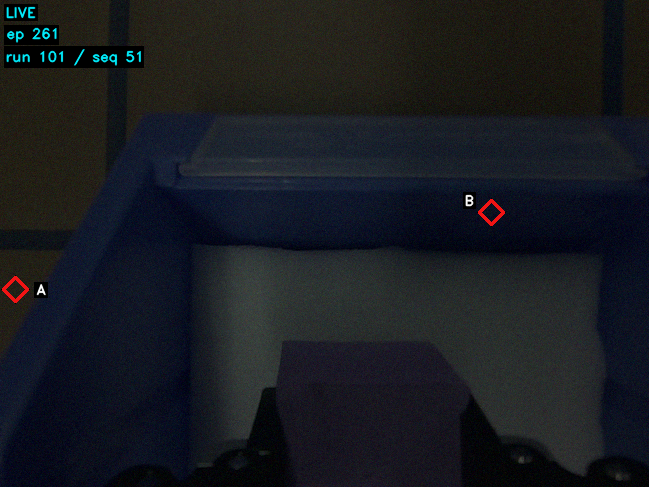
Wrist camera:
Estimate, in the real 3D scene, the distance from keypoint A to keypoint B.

approximately 9.7 in

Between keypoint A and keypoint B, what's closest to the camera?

keypoint B

